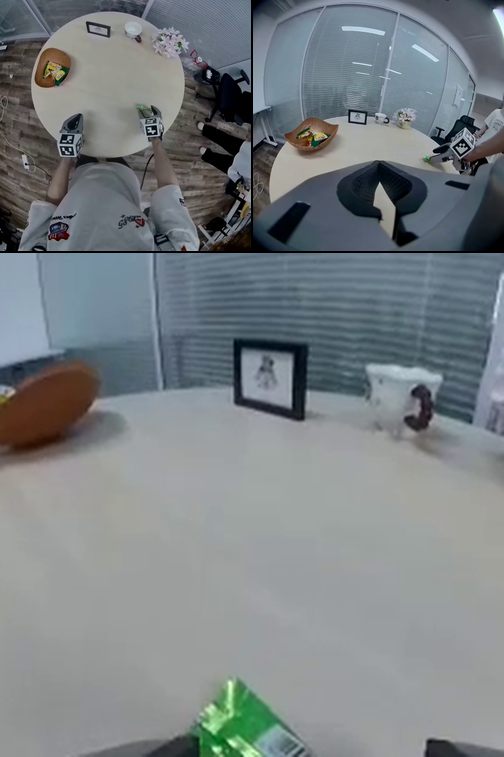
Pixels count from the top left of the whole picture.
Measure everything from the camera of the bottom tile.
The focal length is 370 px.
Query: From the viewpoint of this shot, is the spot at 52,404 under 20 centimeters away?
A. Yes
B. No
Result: B. No
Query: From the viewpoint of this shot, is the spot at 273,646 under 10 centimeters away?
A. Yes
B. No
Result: B. No
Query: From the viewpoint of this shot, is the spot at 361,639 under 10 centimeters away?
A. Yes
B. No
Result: B. No
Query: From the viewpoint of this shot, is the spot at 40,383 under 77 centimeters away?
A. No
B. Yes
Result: B. Yes
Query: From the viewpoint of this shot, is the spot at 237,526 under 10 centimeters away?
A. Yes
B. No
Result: B. No
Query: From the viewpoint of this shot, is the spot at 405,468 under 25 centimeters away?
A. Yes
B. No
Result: B. No
